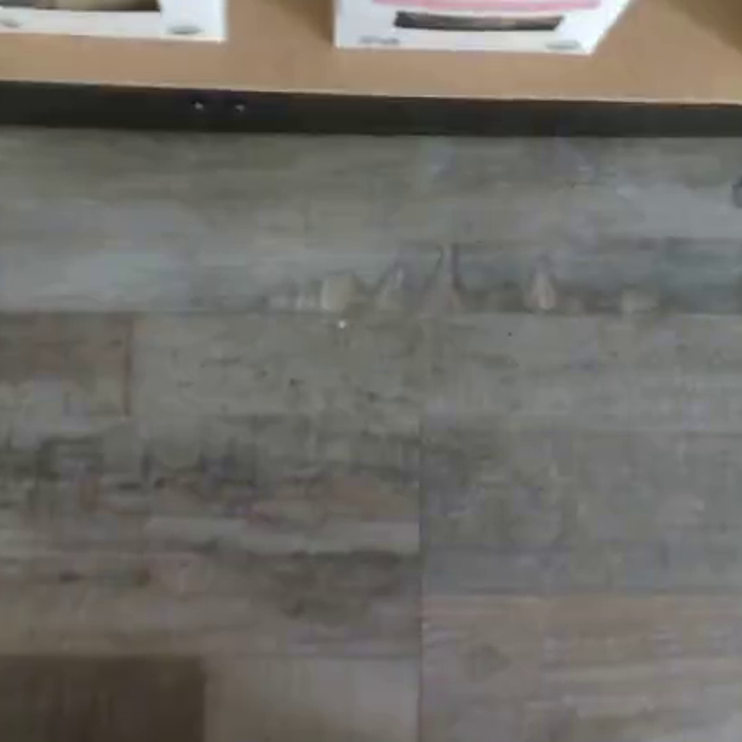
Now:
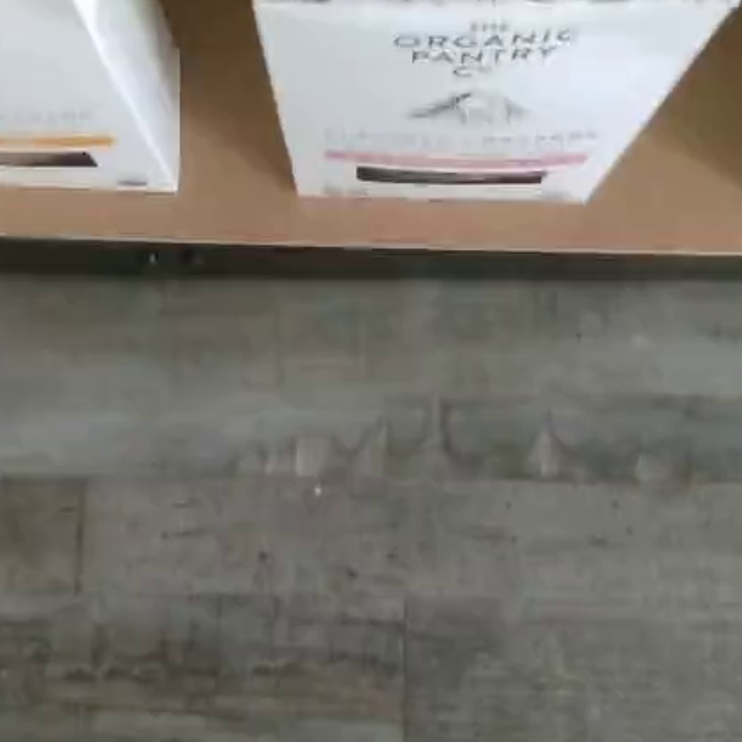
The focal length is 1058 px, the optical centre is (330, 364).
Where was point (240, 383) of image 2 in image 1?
[270, 228]
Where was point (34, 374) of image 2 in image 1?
[81, 219]
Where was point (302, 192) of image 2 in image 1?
[338, 42]
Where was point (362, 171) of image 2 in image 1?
[400, 17]
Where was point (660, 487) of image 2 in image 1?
[642, 318]
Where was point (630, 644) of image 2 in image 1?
[615, 452]
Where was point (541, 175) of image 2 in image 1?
[559, 20]
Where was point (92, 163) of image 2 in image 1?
[156, 7]
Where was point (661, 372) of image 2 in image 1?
[645, 218]
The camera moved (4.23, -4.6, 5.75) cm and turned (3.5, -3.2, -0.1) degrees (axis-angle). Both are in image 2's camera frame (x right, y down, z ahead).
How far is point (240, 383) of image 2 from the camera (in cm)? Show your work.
Match in image 1: (270, 228)
Lens distortion: small
Without the rotation = (270, 228) rotated by (-3.5, 3.2, 0.1) degrees = (330, 293)
Shift in x = 330 - 240 = 90 px
Pixels from centre = 330 - 330 = 0 px
Depth = (focal length × move right - pixels from centre × move ahead) / shift = (1058 × 4.23 - 0 × 5.75) / 90 = (4475.34 - 0) / 90 = 4475.34 / 90 = 49.7 cm
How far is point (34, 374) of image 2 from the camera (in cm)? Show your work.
Match in image 1: (81, 219)
Lens distortion: small
Without the rotation = (81, 219) rotated by (-3.5, 3.2, 0.1) degrees = (144, 285)
Shift in x = 144 - 34 = 110 px
Pixels from centre = 144 - 330 = -186 px
Depth = (focal length × move right - pixels from centre × move ahead) / shift = (1058 × 4.23 - (-186) × 5.75) / 110 = (4475.34 - (-1069.5)) / 110 = 5544.84 / 110 = 50.4 cm
